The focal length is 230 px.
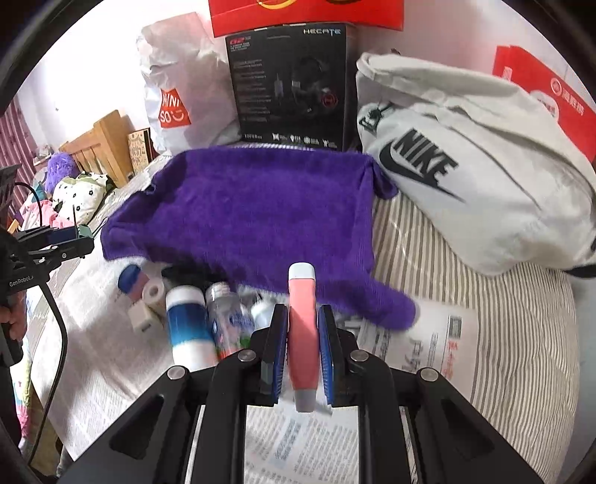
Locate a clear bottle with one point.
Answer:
(227, 319)

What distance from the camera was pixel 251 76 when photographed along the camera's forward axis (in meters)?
0.304

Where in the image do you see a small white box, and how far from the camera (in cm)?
[140, 317], 17.4 cm

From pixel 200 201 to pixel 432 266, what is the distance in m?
0.315

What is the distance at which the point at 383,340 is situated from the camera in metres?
0.178

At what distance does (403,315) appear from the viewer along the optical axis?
17.4 cm

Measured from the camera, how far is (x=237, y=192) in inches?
12.21

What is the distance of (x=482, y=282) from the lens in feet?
0.678

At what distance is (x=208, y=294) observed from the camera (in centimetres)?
18.5

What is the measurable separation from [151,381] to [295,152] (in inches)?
13.39

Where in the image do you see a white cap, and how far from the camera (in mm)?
(301, 271), 130 mm

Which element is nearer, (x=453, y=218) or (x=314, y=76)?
(x=453, y=218)

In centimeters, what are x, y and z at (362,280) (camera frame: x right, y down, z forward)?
(4.6, 2.1, 17.3)

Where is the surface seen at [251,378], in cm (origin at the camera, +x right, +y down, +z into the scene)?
(-1.7, 4.2, 6.8)

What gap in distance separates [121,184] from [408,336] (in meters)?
1.127

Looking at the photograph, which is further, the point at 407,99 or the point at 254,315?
the point at 407,99

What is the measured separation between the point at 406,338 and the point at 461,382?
69mm

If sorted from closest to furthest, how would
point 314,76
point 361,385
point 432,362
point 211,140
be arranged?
point 361,385 → point 432,362 → point 314,76 → point 211,140

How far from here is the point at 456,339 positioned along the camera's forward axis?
0.529 ft

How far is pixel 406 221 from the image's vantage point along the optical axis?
0.268 m

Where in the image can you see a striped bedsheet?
[502,335]

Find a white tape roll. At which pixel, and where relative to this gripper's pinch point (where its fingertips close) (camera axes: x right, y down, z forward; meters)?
(154, 292), offset (-0.149, 0.003, 0.062)

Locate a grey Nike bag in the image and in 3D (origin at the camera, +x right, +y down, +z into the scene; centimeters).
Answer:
[465,159], at (16.5, -9.5, 17.6)
